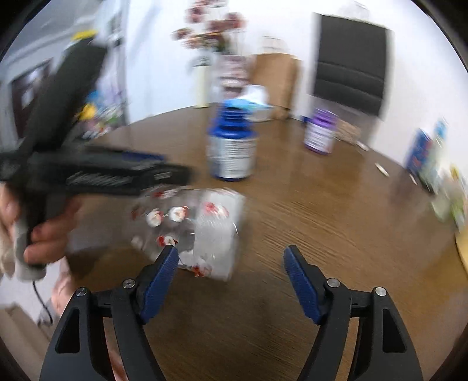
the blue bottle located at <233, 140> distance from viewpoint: 8.6 inches.
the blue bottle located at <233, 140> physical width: 2.6 inches.
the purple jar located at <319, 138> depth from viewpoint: 14.0 inches.
